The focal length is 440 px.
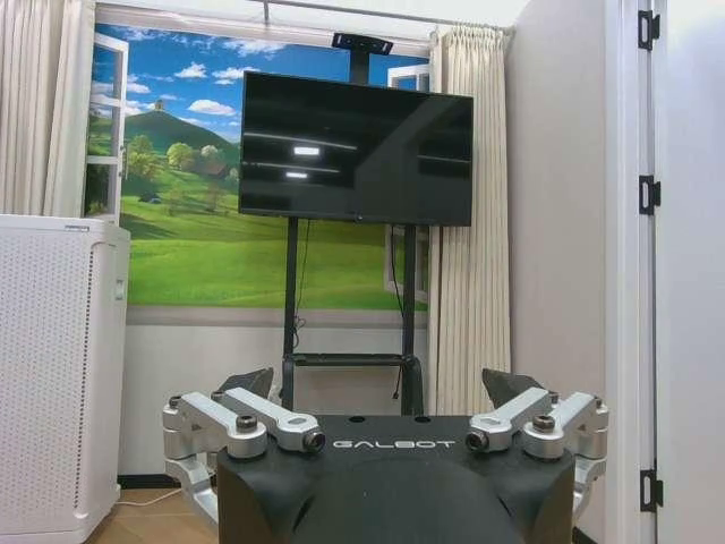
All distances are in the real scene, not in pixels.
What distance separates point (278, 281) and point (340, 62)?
41.76 inches

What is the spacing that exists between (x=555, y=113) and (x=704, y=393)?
1.110 meters

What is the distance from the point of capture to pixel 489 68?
2.031 metres

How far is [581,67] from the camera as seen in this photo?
1595 mm

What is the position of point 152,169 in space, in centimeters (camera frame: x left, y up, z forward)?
(88.9, 46.5, 191.3)

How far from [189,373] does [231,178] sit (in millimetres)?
869

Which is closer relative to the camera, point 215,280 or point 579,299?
point 579,299

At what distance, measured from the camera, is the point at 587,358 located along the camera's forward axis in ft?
5.031

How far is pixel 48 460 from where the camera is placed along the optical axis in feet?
4.384

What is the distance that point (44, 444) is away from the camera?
133.6 cm

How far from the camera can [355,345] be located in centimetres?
202.1

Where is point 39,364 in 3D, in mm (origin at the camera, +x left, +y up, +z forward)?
(971, -269, 1340)

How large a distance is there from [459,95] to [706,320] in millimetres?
1228

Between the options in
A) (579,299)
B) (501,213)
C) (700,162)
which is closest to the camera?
(700,162)

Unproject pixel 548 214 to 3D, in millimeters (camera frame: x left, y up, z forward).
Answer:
(-771, 247, 1769)

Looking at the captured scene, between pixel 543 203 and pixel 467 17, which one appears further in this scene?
pixel 467 17

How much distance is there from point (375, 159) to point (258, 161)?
46.7 centimetres

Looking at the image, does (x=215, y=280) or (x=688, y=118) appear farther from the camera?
(x=215, y=280)

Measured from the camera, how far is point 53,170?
171.0 centimetres

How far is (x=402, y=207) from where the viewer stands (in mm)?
1825

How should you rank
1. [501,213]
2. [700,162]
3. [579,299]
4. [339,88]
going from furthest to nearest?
[501,213] > [339,88] > [579,299] > [700,162]

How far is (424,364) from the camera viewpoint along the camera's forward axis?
2.032 meters

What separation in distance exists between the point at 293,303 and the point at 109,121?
1123 millimetres
